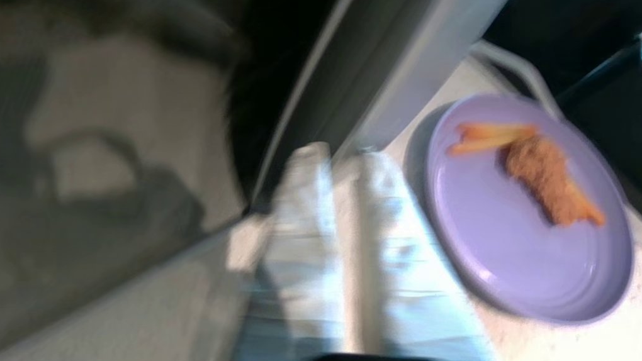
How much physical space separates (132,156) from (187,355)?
0.127m

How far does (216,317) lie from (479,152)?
27.2cm

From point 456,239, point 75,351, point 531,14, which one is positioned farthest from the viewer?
point 531,14

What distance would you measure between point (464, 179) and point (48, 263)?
31.5cm

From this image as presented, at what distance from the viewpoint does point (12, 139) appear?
0.748 ft

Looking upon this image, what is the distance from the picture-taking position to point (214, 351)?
0.761 ft

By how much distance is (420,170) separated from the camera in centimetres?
34.5

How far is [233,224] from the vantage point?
0.870 feet

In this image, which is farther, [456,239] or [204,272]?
[456,239]

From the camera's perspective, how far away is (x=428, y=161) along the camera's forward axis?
331mm

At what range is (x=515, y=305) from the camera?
30.1 centimetres

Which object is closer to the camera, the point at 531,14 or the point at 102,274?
the point at 102,274

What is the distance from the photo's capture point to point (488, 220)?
348 millimetres

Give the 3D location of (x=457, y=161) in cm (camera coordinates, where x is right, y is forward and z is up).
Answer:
(11.9, 36.3, 1.6)

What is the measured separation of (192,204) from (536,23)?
37.1 centimetres

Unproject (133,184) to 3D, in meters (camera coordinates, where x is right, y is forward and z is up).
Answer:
(-0.119, 0.249, -0.002)

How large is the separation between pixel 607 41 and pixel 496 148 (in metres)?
0.143

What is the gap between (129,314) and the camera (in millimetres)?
223

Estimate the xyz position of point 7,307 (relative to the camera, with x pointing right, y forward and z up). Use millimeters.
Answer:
(-167, 204, -68)

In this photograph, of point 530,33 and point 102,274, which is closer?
point 102,274

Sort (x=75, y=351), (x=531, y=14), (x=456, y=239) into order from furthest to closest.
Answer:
(x=531, y=14) → (x=456, y=239) → (x=75, y=351)

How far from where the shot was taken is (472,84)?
1.369 ft

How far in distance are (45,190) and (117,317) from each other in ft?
0.283
